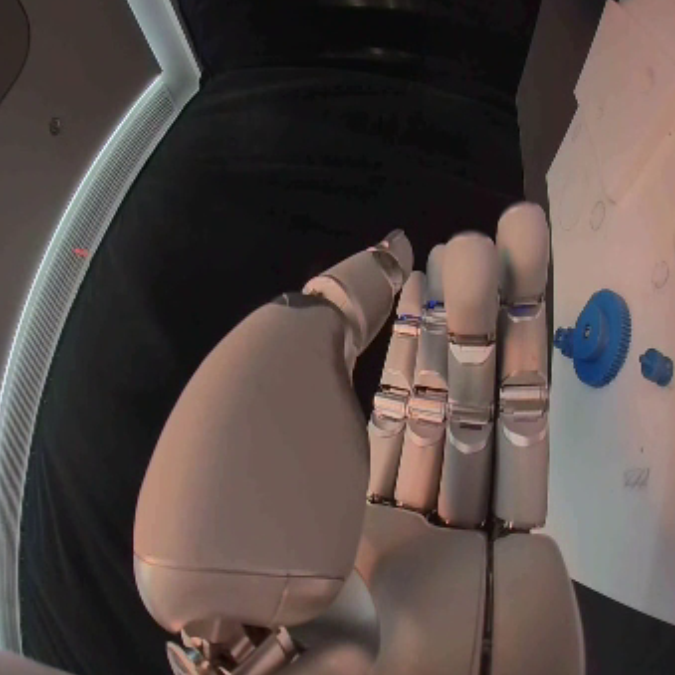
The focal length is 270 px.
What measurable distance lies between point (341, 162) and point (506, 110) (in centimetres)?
65.4

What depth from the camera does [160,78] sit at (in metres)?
1.145

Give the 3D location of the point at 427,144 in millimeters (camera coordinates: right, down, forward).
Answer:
(294, -516, 790)

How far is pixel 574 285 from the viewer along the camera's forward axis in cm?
20.8

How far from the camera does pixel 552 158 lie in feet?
0.915

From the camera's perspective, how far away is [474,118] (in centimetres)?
77.0

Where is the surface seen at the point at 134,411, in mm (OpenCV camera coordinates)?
(-705, 200, 776)

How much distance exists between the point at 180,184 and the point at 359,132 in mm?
796

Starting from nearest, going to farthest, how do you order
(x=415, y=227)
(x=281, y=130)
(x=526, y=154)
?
(x=526, y=154)
(x=415, y=227)
(x=281, y=130)

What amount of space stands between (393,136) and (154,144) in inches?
53.12

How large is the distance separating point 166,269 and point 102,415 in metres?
0.518

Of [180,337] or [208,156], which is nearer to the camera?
[180,337]

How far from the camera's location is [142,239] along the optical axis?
3.236 feet

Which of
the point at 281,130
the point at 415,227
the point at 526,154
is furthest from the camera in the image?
the point at 281,130

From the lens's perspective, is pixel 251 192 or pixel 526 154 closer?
pixel 526 154

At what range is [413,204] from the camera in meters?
0.745

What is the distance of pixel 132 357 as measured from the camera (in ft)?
2.722

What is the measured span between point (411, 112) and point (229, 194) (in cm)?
70.7

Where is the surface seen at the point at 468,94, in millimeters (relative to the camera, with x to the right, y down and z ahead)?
(489, -736, 797)

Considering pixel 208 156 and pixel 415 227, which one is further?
pixel 208 156

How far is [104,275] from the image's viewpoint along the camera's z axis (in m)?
0.991

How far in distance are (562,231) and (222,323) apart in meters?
0.813

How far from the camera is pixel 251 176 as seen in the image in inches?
36.15
